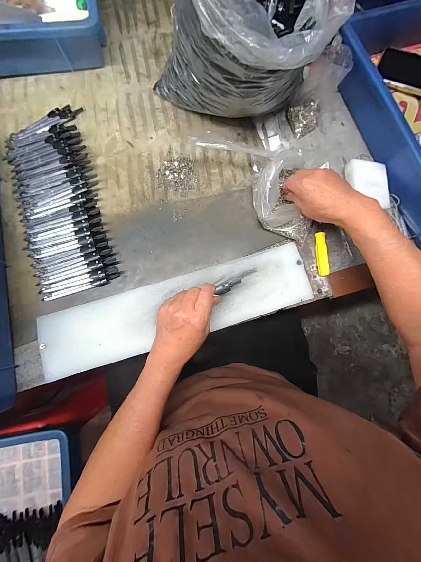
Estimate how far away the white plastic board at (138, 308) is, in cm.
35.5
